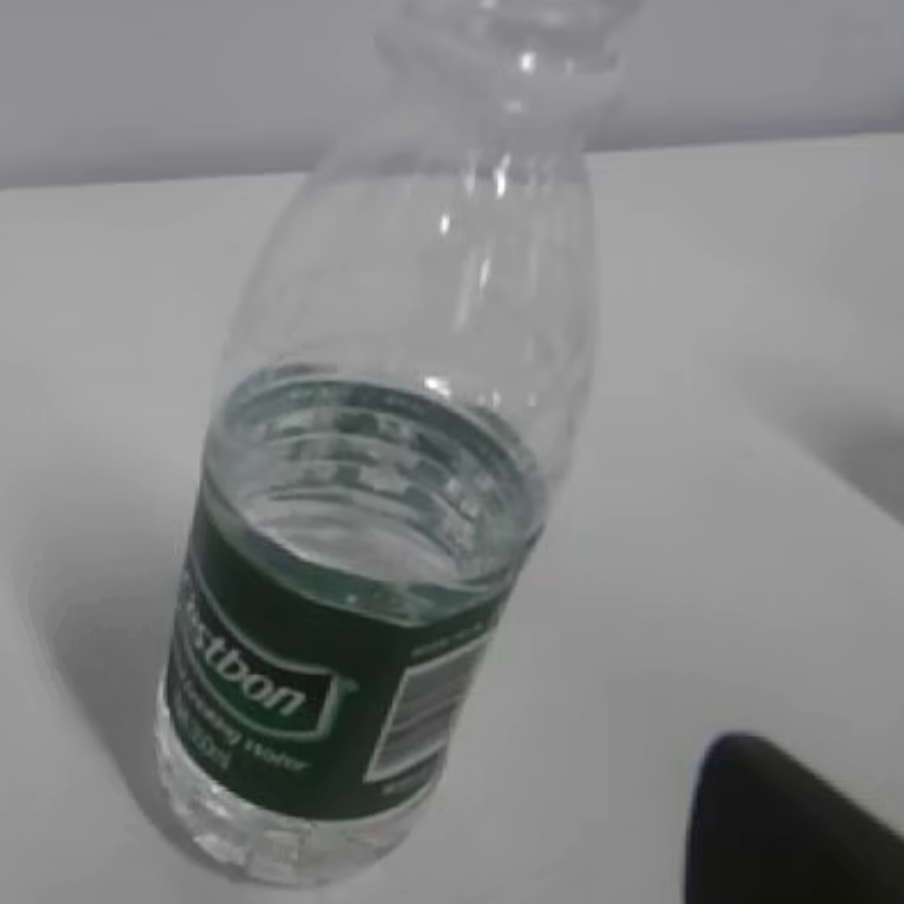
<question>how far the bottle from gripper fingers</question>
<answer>Approximately 6.6 centimetres</answer>
